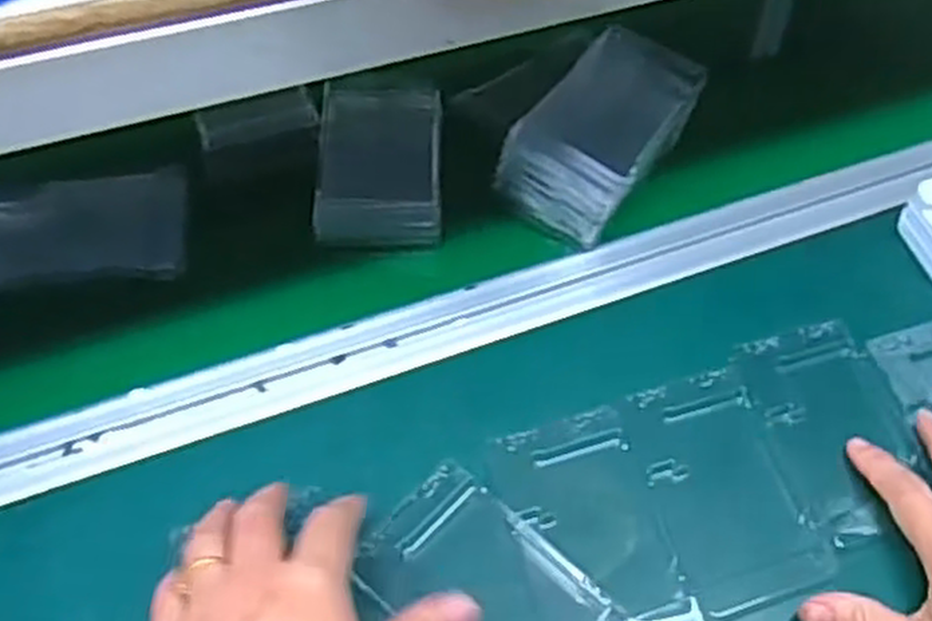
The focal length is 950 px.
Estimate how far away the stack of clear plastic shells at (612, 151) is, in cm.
59.9
